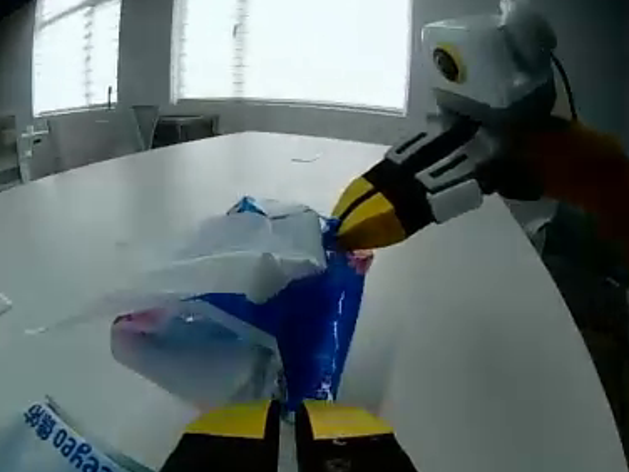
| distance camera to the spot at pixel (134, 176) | 79.5 cm |
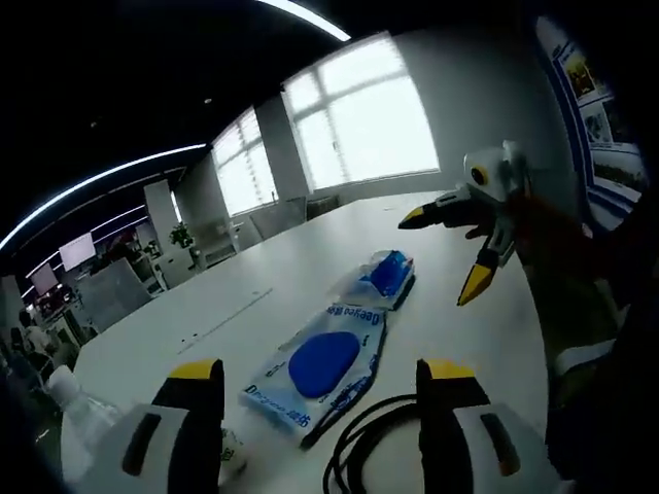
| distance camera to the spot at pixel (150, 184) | 421.6 cm |
